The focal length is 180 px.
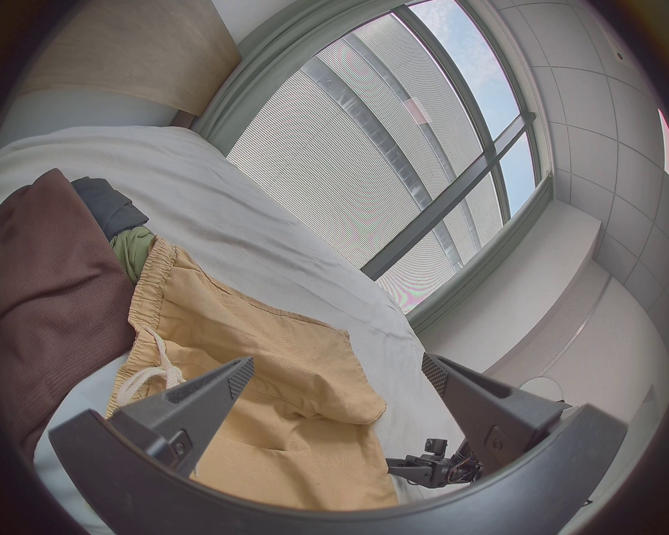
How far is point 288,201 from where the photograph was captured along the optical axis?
1136 millimetres

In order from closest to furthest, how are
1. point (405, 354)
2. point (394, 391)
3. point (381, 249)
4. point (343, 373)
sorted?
point (343, 373) → point (394, 391) → point (405, 354) → point (381, 249)

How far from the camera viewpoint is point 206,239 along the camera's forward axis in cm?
32.2

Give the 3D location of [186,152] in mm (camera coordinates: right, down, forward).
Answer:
(-541, -423, 475)

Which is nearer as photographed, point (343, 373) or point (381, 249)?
point (343, 373)

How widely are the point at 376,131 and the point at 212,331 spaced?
4.427ft

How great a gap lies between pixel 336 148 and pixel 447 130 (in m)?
0.935

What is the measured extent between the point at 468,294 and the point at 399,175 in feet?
5.046

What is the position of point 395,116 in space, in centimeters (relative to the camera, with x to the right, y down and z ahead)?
(41.2, -102.4, 96.6)

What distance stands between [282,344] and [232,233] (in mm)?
299

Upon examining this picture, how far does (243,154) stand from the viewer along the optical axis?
906 millimetres

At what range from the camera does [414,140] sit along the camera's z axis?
1079 millimetres

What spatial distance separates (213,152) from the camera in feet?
2.272

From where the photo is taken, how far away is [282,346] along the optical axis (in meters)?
0.293

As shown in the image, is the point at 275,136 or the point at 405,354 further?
the point at 275,136

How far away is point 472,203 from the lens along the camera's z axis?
1.368m

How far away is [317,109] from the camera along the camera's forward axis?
0.868 metres

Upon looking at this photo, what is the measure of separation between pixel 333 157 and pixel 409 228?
2.720ft

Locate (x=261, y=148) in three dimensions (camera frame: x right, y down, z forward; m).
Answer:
(-0.435, -0.713, 0.919)

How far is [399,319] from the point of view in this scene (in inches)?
46.91

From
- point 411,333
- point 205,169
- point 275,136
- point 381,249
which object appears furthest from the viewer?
point 381,249

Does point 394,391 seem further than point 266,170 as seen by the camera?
No

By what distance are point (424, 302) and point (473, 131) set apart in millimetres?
1688
